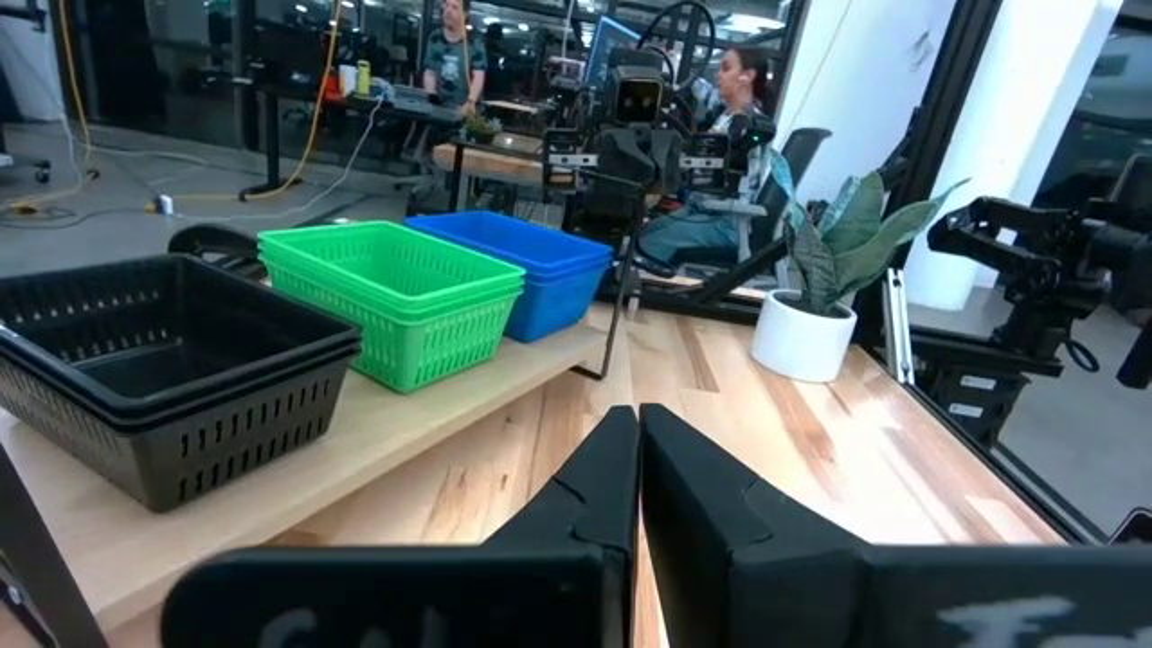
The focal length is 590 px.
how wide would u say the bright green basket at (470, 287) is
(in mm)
Best guess: 168 mm.
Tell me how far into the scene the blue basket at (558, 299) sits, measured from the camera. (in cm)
It's about 47.5 cm away.
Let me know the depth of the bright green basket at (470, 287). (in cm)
Roughly 37.3 cm from the viewpoint.
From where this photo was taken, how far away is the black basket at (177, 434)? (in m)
The depth is 0.229 m.
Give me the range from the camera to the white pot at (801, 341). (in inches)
24.0 in from the camera.
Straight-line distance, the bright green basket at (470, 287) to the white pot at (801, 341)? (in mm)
Roughly 385 mm in a straight line.
